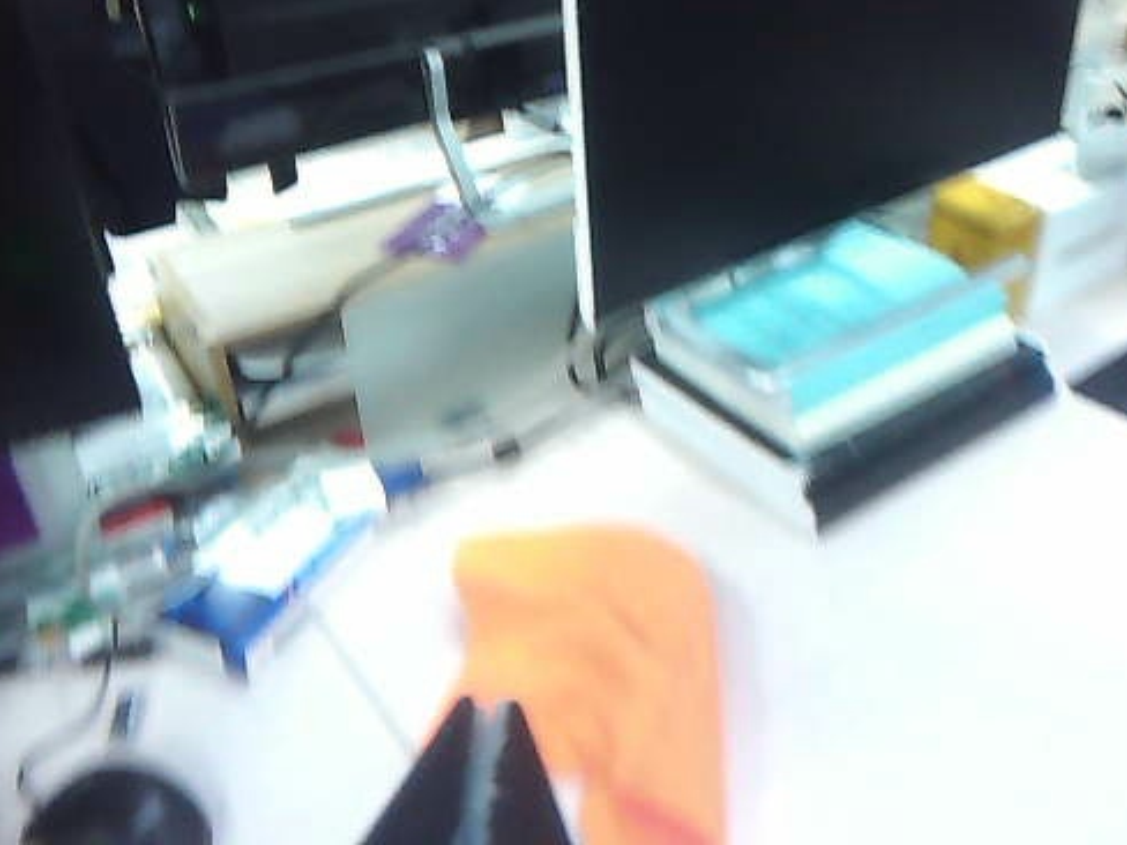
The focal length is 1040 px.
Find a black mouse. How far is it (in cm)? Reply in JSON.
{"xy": [112, 804], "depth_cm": 57.4}
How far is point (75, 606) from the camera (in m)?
0.717
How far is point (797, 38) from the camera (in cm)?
71.5
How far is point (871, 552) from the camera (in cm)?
76.1
